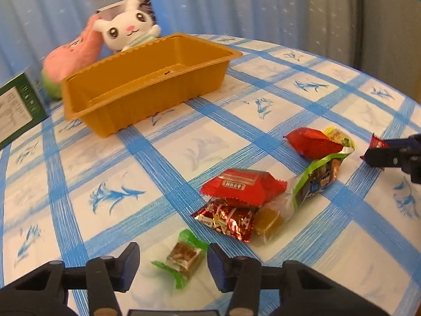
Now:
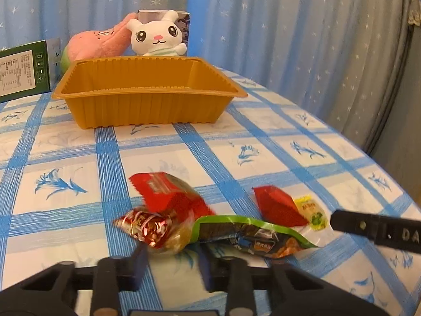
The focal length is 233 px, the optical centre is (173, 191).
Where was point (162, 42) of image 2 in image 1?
[135, 31]
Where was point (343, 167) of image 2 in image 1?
[346, 90]
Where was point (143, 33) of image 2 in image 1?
[114, 29]
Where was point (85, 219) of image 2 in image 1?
[158, 216]
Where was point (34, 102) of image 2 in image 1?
[38, 132]
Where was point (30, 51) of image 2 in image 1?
[13, 88]
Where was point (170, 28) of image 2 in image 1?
[138, 15]
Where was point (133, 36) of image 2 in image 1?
[105, 35]
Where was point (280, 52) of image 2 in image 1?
[242, 0]
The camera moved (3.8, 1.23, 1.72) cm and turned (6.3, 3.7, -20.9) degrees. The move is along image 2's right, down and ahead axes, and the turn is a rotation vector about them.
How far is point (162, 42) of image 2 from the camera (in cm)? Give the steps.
In image 1: (135, 31)
Lens distortion: too large to triangulate
Depth ~ 45.1 cm
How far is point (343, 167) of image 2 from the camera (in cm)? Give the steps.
In image 1: (346, 90)
Lens distortion: too large to triangulate
Depth ~ 29.9 cm
